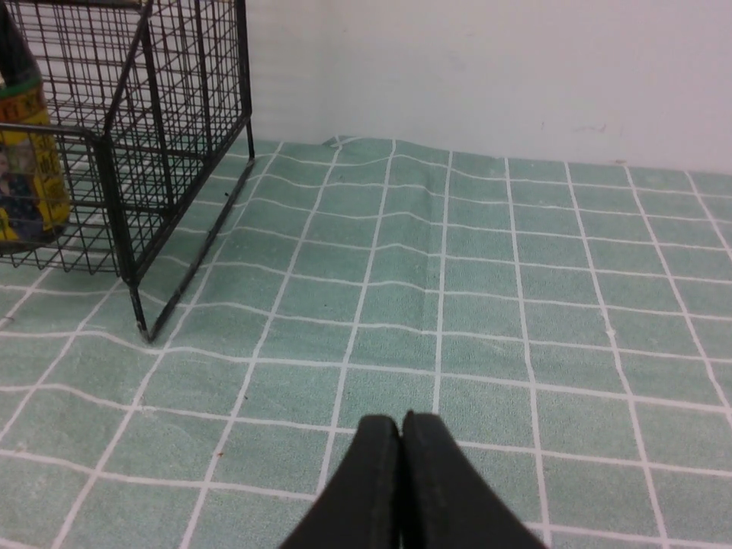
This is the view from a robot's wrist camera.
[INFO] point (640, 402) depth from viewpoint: 34.7 cm.
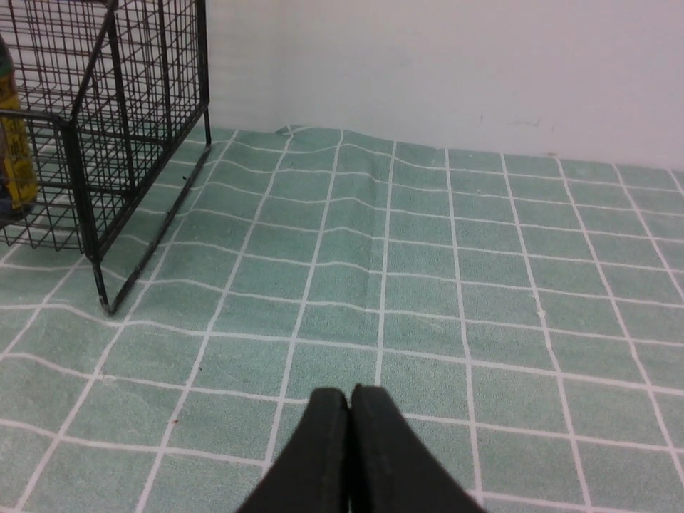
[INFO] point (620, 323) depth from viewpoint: 39.7 cm.
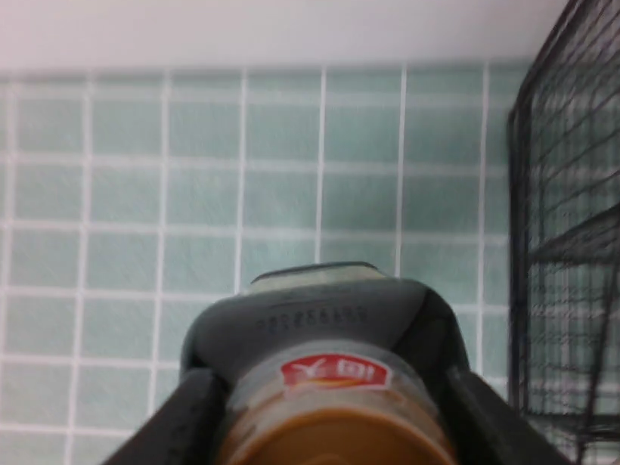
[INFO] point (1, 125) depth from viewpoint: 46.1 cm.
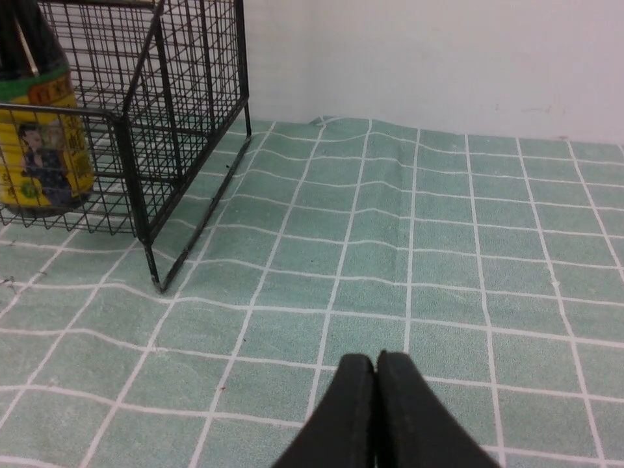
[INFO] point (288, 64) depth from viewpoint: 55.5 cm.
